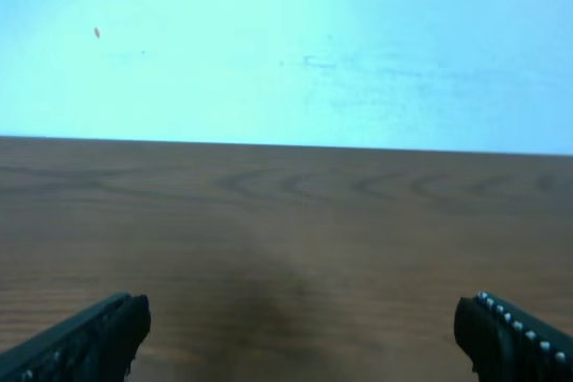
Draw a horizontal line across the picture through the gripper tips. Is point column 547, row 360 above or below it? Below.
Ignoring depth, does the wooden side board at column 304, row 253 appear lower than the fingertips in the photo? No.
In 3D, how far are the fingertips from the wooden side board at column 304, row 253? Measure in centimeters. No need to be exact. 33 cm.
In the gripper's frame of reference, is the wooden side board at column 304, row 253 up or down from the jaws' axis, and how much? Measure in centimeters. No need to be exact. Down 18 cm.
